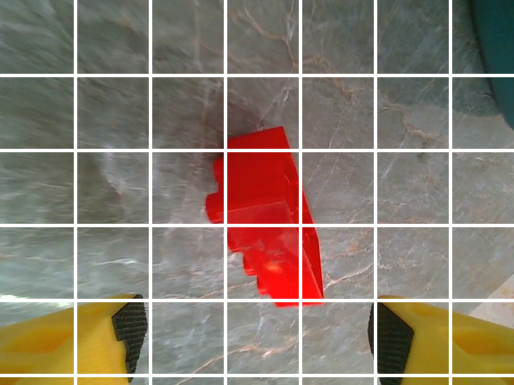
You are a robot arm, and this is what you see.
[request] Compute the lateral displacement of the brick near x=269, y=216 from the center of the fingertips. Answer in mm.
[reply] Right: 3 mm.
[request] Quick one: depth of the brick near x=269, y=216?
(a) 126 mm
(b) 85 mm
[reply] b
